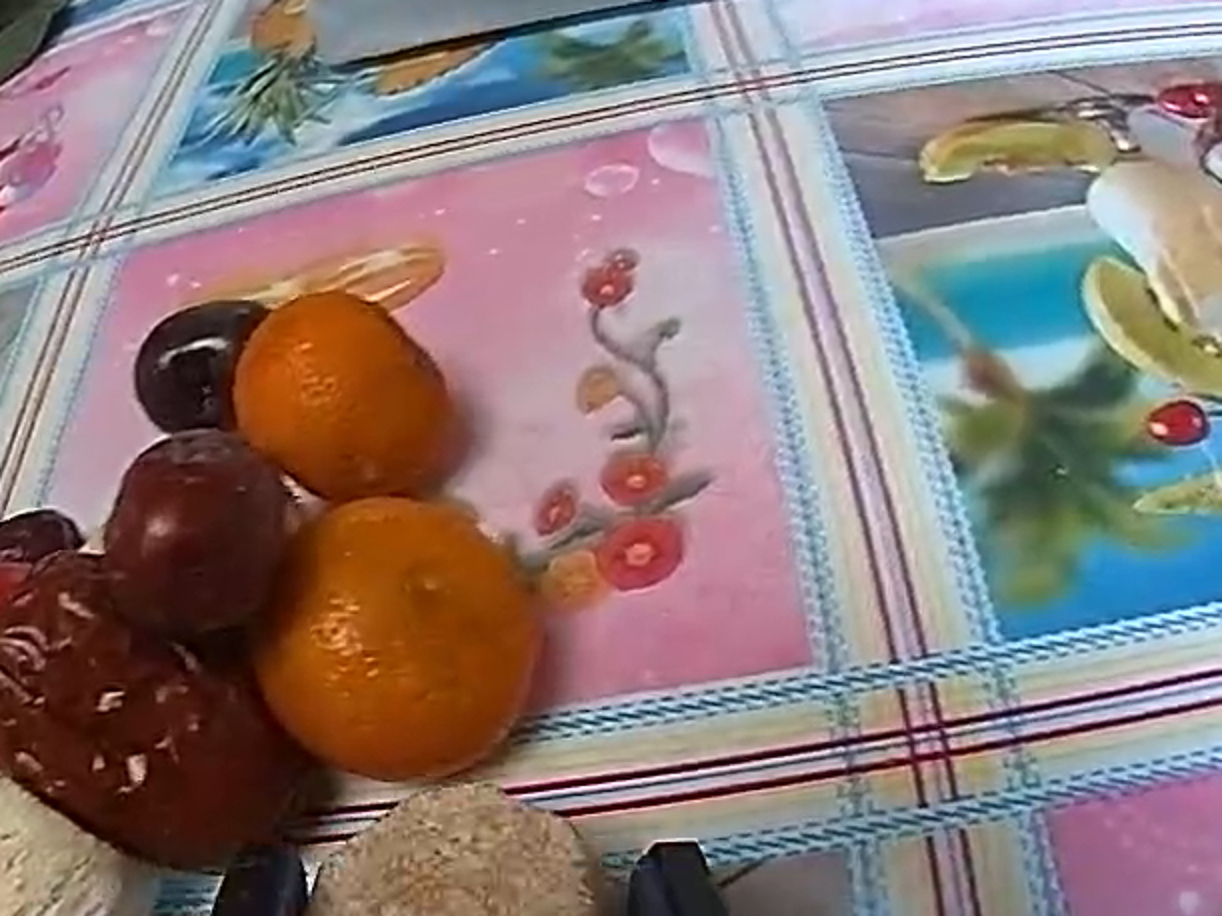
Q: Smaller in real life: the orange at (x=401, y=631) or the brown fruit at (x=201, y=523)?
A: The brown fruit
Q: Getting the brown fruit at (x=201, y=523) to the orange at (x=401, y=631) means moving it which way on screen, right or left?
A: Right
